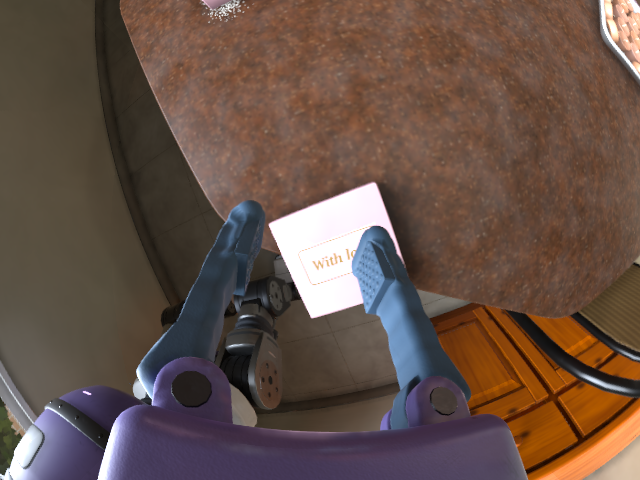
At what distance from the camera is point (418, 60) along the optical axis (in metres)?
0.210

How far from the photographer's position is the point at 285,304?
821 mm

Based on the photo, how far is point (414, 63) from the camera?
0.211m

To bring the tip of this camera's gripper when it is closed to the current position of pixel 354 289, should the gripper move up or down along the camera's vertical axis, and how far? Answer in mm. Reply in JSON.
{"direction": "down", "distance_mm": 48}

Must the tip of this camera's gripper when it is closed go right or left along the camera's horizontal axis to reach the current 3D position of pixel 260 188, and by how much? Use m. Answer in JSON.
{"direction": "left", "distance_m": 0.056}

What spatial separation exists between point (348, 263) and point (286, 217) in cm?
7.2

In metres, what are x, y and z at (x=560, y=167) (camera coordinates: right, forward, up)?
(0.278, 0.211, 0.084)

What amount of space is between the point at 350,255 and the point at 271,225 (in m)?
0.079

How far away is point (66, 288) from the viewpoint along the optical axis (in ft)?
2.140

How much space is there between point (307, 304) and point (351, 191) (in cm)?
12.0

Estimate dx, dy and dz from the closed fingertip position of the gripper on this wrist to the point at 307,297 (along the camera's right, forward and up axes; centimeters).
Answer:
(-0.8, 12.7, -5.8)

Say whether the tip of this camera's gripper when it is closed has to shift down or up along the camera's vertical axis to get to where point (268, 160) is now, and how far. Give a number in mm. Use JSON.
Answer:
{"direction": "up", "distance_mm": 79}

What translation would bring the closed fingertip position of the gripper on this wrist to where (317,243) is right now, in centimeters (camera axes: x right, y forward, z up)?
(0.2, 11.2, -0.4)

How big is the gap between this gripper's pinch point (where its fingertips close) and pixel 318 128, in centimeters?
14.9

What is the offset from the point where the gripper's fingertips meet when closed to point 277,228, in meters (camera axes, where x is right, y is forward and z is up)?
(-0.036, 0.113, 0.011)

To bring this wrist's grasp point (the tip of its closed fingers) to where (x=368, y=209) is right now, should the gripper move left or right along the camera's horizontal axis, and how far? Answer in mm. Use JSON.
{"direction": "right", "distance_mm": 48}

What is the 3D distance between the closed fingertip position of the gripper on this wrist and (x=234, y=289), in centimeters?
5.0

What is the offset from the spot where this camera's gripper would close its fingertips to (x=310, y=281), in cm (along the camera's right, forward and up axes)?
(-0.5, 12.2, -4.1)

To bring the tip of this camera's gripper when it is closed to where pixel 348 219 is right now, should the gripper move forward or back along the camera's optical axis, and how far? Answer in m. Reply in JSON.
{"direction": "forward", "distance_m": 0.103}

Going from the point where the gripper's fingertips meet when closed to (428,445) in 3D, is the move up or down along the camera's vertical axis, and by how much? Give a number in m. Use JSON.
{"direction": "down", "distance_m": 0.039}
